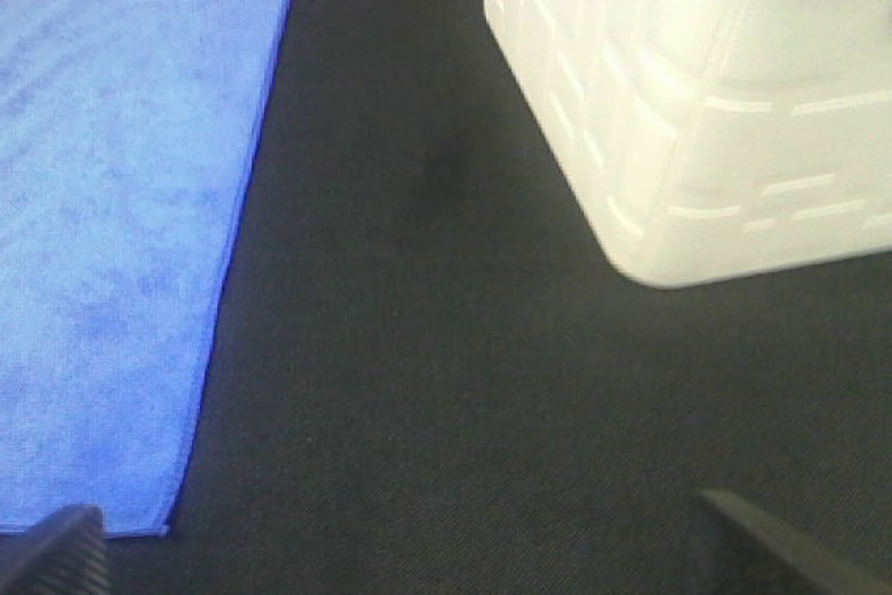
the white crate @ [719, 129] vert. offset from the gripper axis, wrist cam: up: 0.04 metres
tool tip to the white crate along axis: 0.23 metres
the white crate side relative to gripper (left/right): right
